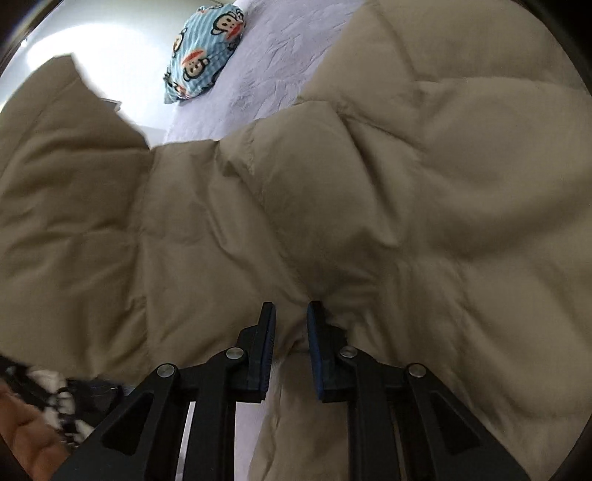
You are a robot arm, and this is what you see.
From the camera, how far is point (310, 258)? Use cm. 10.5 cm.
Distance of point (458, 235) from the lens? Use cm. 6.4 cm.
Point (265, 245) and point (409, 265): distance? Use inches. 2.7 in.
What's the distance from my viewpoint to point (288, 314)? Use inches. 4.1 in.
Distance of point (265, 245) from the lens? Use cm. 11.5 cm.
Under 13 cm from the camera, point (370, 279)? Yes.
